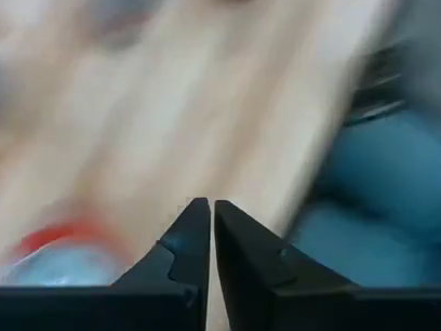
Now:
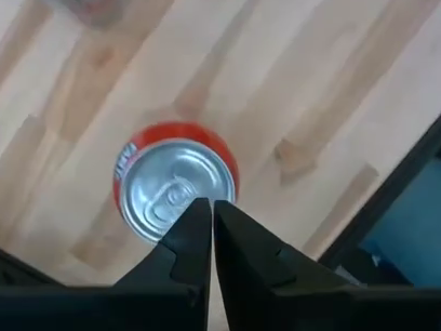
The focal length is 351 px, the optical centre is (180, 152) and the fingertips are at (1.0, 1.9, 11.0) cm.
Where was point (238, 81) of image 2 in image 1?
[127, 169]
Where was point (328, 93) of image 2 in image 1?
[213, 165]
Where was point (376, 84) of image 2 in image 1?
[254, 151]
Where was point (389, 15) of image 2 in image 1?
[254, 90]
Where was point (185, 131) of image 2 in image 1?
[75, 227]
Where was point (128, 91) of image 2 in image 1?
[14, 190]
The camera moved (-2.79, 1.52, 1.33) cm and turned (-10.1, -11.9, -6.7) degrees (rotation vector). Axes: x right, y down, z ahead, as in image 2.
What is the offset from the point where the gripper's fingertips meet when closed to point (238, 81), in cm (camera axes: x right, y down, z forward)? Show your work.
In image 1: (127, 169)
Lens distortion: small
Without the rotation = (127, 169) rotated by (10.1, 11.9, 6.7) degrees = (202, 105)
Shift in x = 202 - 238 = -36 px
Pixels from centre = 202 - 180 = 22 px
Depth = (focal length * move right - pixels from centre * move ahead) / shift = (351 * (-2.79) - 22 * 1.33) / (-36) = (-979.29 - 29.26) / (-36) = -1008.55 / (-36) = 28.0 cm
Right of the camera = (x - centre x) * depth / focal length = (238 - 180) * 28.0 / 351 = 4.6 cm
Down from the camera = (y - centre y) * depth / focal length = (81 - 152) * 28.0 / 351 = -5.7 cm
From the fingertips = (right, down, depth) - fingertips = (4.6, -5.7, 28.0) - (1.0, 1.9, 11.0) = (3.6, -7.6, 17.0) cm
Between the fingers? no
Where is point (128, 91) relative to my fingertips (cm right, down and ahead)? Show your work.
In image 1: (14, 190)
Lens distortion: small
Without the rotation = (14, 190) rotated by (10.1, 11.9, 6.7) degrees = (97, 113)
Shift in x = 97 - 128 = -31 px
Pixels from centre = 97 - 180 = -83 px
Depth = (focal length * move right - pixels from centre * move ahead) / shift = (351 * (-2.79) - (-83) * 1.33) / (-31) = (-979.29 - (-110.39)) / (-31) = -868.9 / (-31) = 28.0 cm
Right of the camera = (x - centre x) * depth / focal length = (128 - 180) * 28.0 / 351 = -4.1 cm
Down from the camera = (y - centre y) * depth / focal length = (91 - 152) * 28.0 / 351 = -4.9 cm
From the fingertips = (right, down, depth) - fingertips = (-4.1, -4.9, 28.0) - (1.0, 1.9, 11.0) = (-5.1, -6.8, 17.0) cm
Between the fingers? no
